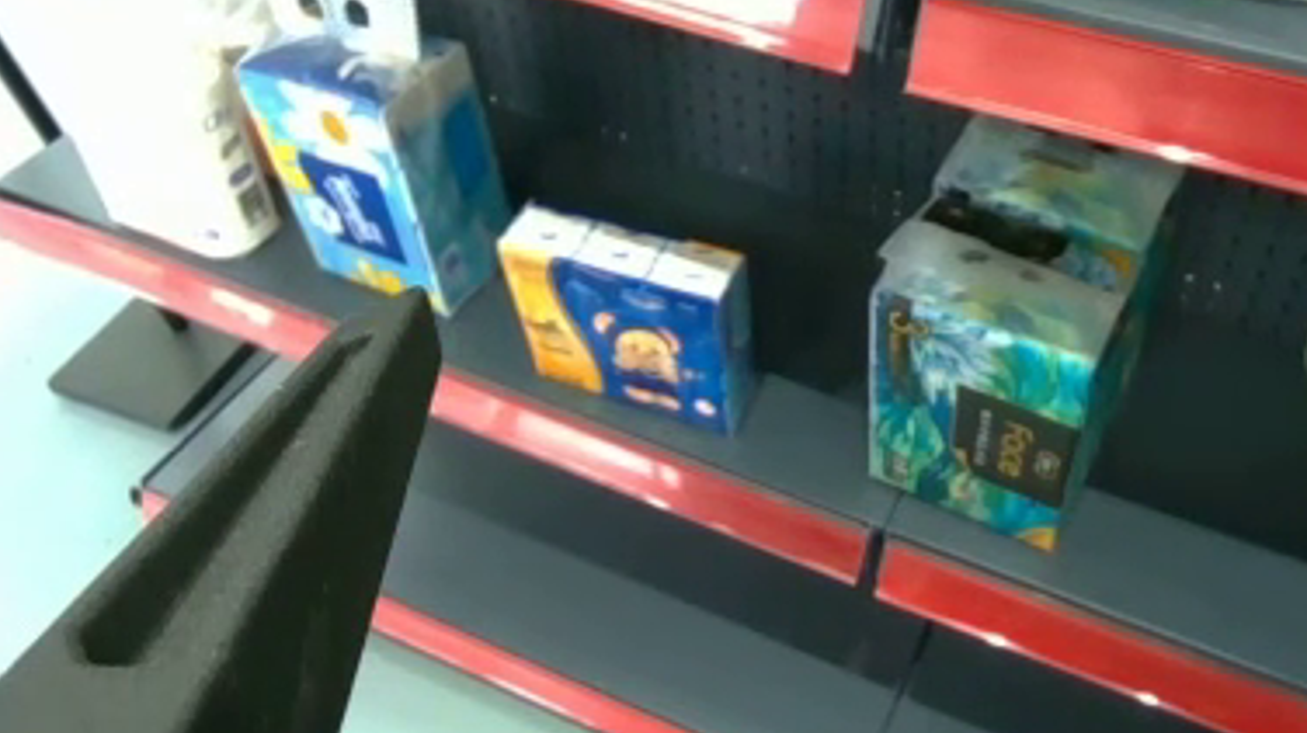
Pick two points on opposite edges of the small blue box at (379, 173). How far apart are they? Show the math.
Actual span ≈ 14.9 cm
Opposite edges: (293, 197), (487, 143)
Apparent span = √((487 - 293)² + (197 - 143)²) = 201 px
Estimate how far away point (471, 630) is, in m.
1.07
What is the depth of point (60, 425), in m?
1.46
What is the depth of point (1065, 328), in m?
0.60
